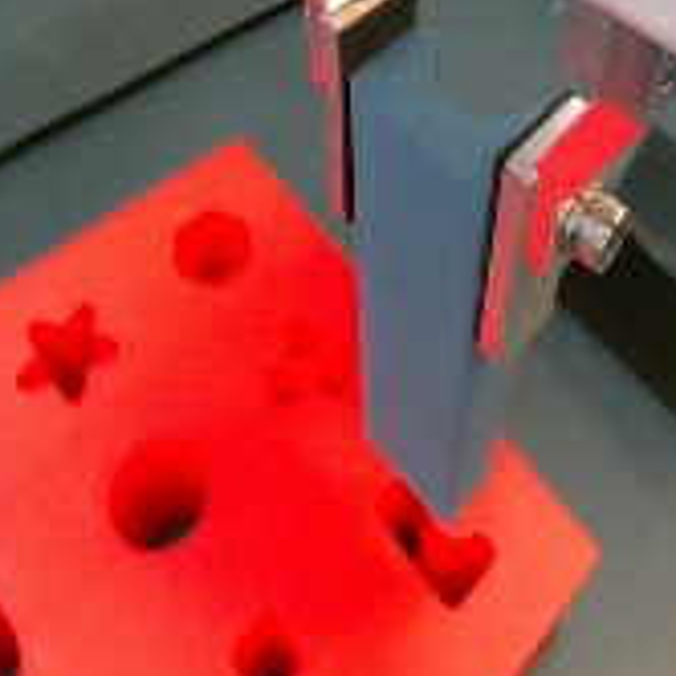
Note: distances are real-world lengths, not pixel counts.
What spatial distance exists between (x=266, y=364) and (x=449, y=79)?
25.5 centimetres

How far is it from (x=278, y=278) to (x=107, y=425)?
0.085 m

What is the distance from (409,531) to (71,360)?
155 millimetres

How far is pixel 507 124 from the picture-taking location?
0.121 meters

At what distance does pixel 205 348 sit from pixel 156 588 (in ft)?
0.257

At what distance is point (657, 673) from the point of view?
0.829 ft

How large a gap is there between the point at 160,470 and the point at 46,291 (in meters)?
0.079

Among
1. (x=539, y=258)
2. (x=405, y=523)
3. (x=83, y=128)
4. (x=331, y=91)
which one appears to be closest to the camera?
(x=539, y=258)

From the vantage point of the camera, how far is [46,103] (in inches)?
15.57

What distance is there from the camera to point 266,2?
465mm

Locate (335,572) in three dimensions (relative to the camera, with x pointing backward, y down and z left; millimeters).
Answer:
(-222, 62, 0)

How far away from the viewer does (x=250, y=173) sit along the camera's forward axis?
318 millimetres

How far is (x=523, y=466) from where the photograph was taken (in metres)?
0.244

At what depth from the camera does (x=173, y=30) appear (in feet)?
1.418

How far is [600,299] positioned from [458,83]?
0.571 ft

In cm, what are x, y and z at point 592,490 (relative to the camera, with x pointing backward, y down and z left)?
(-29.5, 5.5, -12.2)

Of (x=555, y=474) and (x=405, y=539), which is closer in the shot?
(x=405, y=539)

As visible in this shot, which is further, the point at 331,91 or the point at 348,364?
the point at 348,364

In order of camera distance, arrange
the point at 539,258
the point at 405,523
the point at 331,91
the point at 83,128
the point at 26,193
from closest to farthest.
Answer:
the point at 539,258 < the point at 331,91 < the point at 405,523 < the point at 26,193 < the point at 83,128

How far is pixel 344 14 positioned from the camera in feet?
0.417

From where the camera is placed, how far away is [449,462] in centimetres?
16.2

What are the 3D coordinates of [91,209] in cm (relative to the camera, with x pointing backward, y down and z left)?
(-37.4, -5.4, 13.7)
